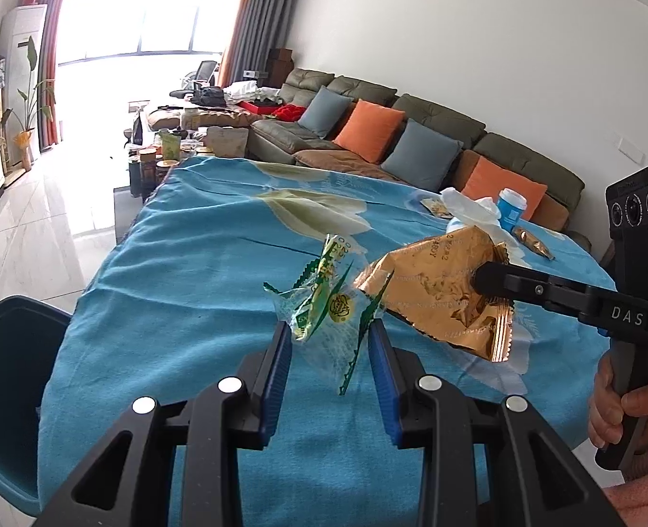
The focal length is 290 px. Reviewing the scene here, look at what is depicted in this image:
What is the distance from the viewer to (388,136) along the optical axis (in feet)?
5.572

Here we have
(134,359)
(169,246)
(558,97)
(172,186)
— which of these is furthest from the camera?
(558,97)

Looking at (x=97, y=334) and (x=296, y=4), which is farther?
(x=296, y=4)

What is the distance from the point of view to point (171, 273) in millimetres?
215

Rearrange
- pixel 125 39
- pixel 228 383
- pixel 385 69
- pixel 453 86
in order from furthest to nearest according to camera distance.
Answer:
pixel 125 39 > pixel 385 69 > pixel 453 86 > pixel 228 383

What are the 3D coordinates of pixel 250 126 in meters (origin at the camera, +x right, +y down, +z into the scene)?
(-0.597, -1.096, 2.127)

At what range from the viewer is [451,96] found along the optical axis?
1649mm

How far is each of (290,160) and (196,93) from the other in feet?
5.460

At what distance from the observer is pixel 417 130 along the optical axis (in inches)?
61.36

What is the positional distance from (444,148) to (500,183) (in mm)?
388

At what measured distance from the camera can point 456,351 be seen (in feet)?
0.721

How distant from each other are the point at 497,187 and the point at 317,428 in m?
1.478

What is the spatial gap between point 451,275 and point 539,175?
1.550 metres

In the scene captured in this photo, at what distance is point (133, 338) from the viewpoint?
0.160 metres

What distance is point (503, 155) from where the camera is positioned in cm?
134.0

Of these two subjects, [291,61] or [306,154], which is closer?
[306,154]

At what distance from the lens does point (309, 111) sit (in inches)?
83.11

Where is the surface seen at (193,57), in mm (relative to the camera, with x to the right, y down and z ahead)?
(-2046, -3145, 3354)

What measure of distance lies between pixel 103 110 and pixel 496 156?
4.903 m

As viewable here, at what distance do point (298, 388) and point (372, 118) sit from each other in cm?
189.0

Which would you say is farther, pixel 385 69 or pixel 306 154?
pixel 385 69

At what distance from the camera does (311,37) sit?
2.548m

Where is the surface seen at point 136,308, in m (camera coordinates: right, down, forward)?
(-0.135, 0.033, 0.179)
